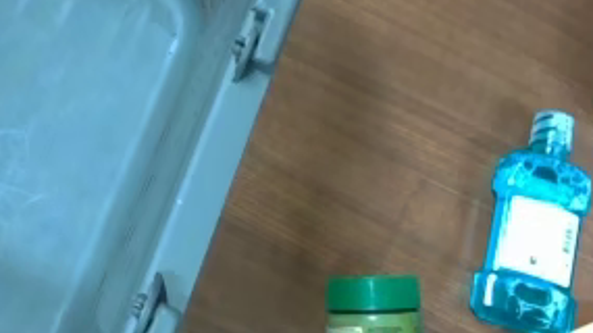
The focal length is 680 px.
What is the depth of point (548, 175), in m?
0.526
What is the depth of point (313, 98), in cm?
54.5
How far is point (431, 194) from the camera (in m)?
0.541
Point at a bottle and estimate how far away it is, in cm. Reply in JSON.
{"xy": [523, 300], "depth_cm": 50.0}
